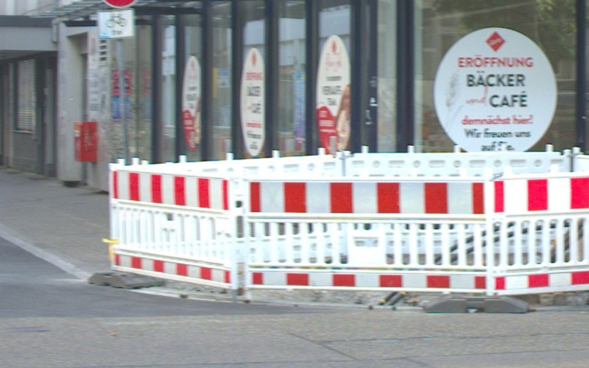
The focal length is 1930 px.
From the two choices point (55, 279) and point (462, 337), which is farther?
point (55, 279)

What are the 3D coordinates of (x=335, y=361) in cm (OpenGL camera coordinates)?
(25, -108, -1185)

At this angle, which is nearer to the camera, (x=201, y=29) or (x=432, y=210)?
(x=432, y=210)

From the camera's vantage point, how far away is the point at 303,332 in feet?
44.8

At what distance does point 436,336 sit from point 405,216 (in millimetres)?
2351

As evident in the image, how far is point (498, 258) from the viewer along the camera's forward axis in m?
18.8

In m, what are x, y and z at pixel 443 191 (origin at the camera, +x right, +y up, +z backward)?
(1.19, -0.06, -15.38)

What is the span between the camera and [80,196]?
1326 inches

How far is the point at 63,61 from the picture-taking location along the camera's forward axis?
138 ft

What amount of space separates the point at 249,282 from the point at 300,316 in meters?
1.16

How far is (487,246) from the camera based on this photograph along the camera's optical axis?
18.1 m

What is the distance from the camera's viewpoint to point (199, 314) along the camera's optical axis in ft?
49.3

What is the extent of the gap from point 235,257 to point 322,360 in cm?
442

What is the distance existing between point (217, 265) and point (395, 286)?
1680 millimetres

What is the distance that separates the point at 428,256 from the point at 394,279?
8.69 ft

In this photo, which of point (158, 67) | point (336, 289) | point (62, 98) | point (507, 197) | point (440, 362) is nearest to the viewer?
point (440, 362)

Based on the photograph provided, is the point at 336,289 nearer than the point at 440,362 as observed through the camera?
No

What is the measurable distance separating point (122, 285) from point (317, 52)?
286 inches

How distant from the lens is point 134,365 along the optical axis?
11.7 metres

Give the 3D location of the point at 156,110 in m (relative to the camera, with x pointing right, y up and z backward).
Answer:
(-2.35, 1.25, -33.18)

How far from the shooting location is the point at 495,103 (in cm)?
2053

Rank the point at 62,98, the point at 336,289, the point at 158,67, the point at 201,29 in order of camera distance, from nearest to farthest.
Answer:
the point at 336,289 < the point at 201,29 < the point at 158,67 < the point at 62,98

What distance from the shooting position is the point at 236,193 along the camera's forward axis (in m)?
16.2
